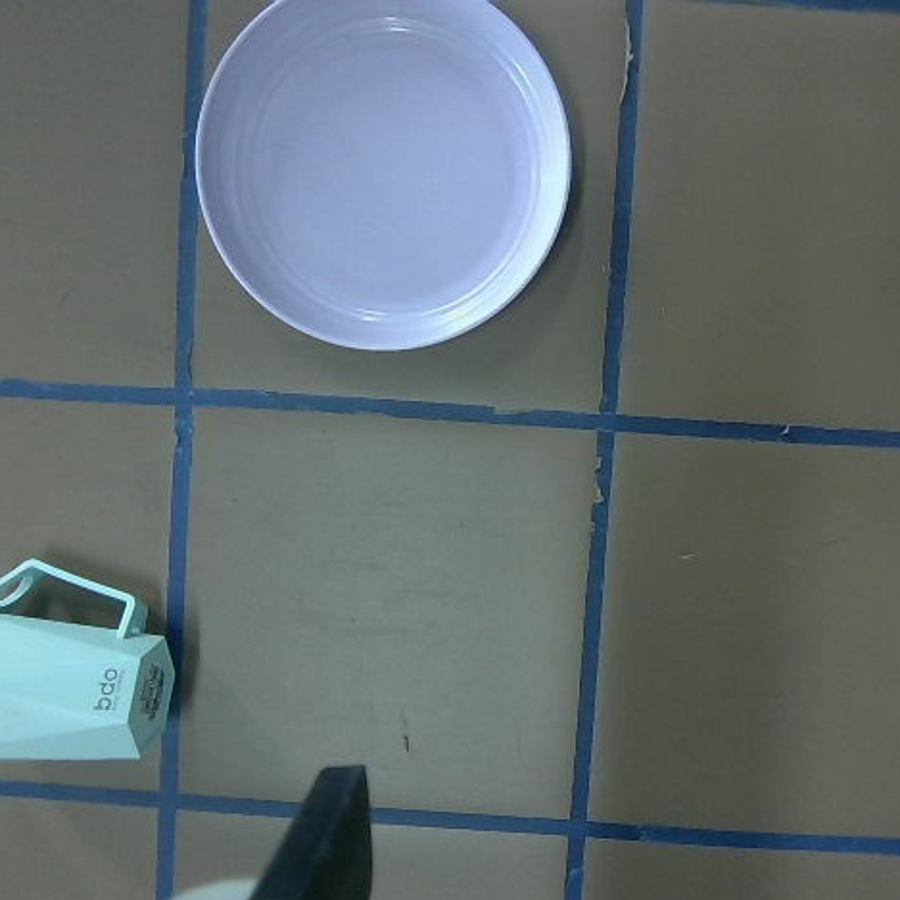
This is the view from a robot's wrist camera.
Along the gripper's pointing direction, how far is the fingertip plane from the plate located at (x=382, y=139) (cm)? 35.7 centimetres
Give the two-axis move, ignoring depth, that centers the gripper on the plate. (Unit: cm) left 11.7 centimetres, up 19.9 centimetres
